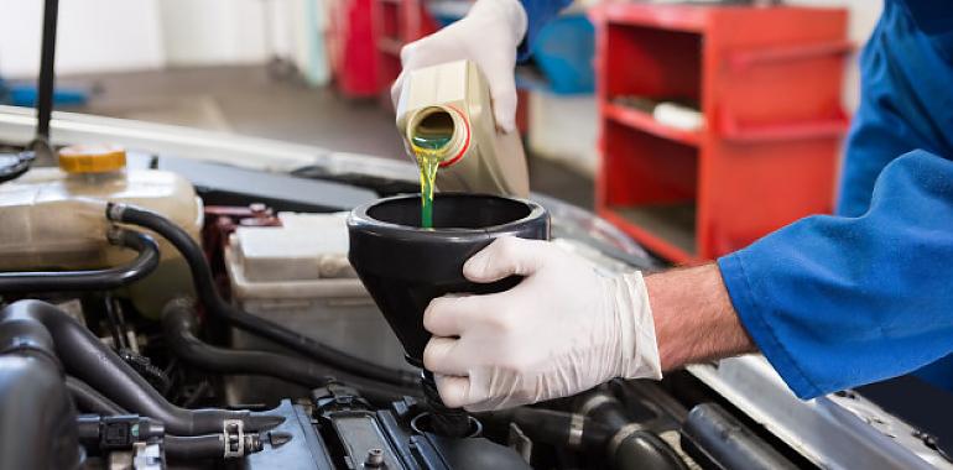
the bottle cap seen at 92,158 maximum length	2.3 inches
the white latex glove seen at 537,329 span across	4.3 inches
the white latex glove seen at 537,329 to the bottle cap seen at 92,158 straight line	19.3 inches
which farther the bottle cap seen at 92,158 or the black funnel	the bottle cap
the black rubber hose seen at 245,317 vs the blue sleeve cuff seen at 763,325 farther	the black rubber hose
